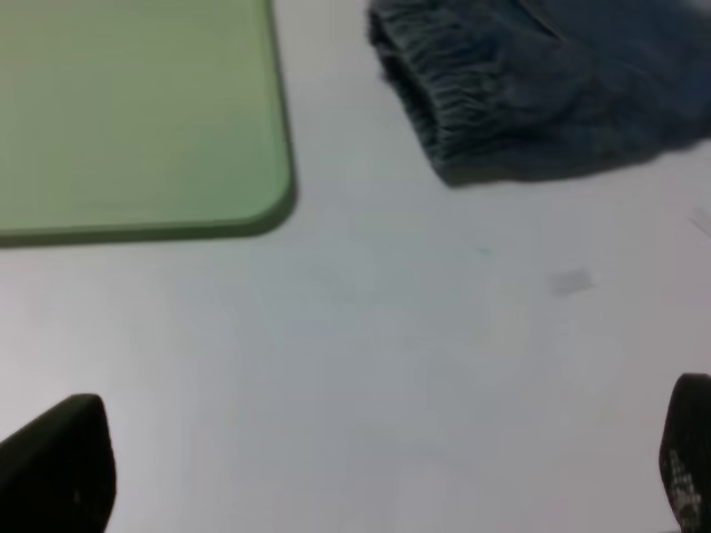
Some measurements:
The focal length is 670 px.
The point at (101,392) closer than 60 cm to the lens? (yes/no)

yes

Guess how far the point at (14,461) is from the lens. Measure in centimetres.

approximately 9.8 cm

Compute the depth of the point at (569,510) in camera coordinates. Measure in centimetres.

approximately 34.1 cm

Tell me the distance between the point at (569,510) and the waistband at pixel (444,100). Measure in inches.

approximately 9.0 in

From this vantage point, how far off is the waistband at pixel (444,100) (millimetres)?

approximately 386 mm

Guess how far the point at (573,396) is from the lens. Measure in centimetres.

approximately 37.0 cm

